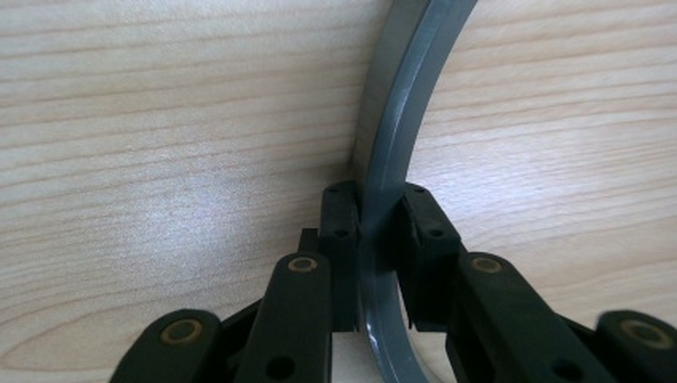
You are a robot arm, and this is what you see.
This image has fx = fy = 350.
**Question:** How far off is point x=233, y=166 from whoever took this picture?
**Answer:** 11 cm

**Question:** How far off is point x=281, y=147 from whoever took this picture?
**Answer:** 11 cm

**Question:** How far off is point x=596, y=259 from whoever took this picture?
**Answer:** 14 cm

**Question:** How far off is point x=511, y=19 from whoever took this picture?
**Answer:** 11 cm

**Question:** How far off is point x=34, y=227 from whoever took this picture?
**Answer:** 10 cm

**Question:** How far off is point x=462, y=197 from whoever took this picture?
**Answer:** 12 cm

**Question:** What depth does the camera see point x=168, y=205 at?
**Answer:** 11 cm

**Question:** Point x=233, y=166 and point x=596, y=259: distance?
**Answer:** 14 cm

